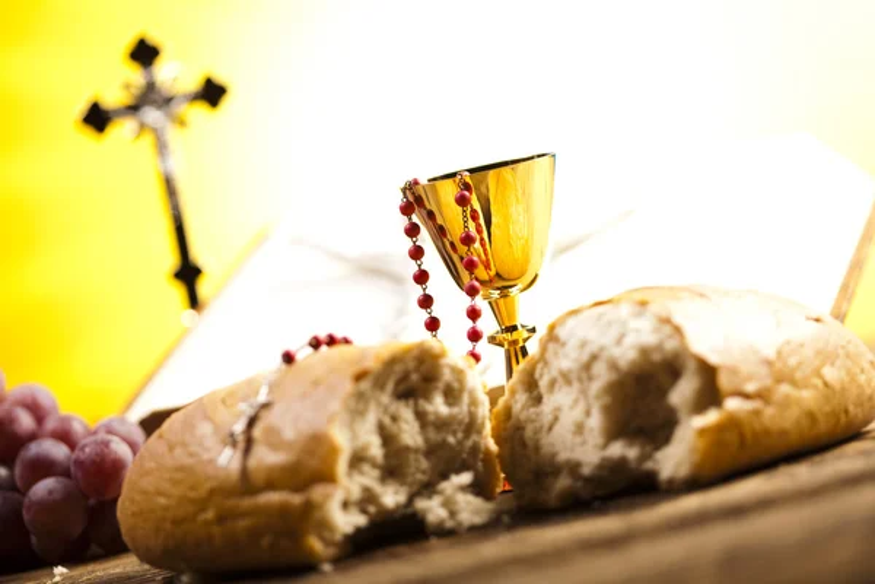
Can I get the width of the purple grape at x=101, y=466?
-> 0.023 m.
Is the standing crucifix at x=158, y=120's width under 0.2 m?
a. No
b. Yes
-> b
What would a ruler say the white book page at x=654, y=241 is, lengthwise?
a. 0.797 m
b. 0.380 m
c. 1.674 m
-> b
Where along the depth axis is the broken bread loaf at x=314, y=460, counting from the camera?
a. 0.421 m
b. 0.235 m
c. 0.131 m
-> a
